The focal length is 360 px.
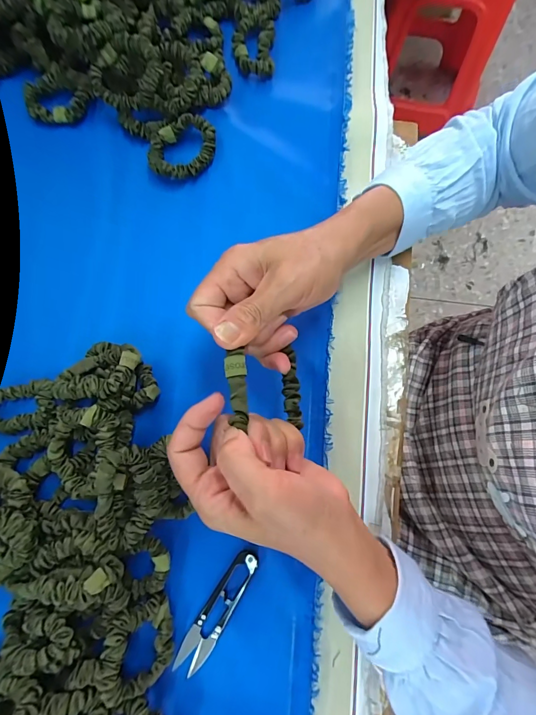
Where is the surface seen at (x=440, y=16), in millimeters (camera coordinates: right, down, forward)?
(548, -1085, 1132)

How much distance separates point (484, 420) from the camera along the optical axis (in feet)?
0.909

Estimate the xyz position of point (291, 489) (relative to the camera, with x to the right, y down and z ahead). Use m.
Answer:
(0.013, 0.073, 0.197)

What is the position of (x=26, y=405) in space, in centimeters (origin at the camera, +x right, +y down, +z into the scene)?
(-21.9, 4.4, 32.3)

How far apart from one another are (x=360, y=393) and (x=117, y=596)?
24.8 cm

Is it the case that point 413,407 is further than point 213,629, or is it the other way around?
point 413,407

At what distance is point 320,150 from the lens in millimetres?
372

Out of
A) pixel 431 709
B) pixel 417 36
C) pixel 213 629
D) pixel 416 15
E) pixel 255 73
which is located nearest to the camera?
pixel 431 709

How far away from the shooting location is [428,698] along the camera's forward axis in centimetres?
20.4

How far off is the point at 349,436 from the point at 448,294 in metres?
0.992

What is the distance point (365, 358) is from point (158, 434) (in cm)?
20.0

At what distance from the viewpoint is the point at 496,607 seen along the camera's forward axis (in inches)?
12.94

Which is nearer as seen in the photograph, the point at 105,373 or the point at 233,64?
the point at 105,373

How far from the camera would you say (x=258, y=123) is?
38.7 centimetres

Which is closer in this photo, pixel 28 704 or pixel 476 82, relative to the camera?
pixel 28 704

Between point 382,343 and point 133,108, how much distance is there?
0.346 metres

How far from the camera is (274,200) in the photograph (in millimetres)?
384

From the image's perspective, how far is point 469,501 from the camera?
0.334 meters

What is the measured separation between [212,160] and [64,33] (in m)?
0.171

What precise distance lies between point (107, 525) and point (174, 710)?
0.157 meters

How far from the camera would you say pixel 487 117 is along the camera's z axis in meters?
0.308

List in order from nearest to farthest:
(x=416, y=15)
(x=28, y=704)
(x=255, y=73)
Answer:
(x=28, y=704), (x=255, y=73), (x=416, y=15)

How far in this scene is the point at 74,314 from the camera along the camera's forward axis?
0.414 m
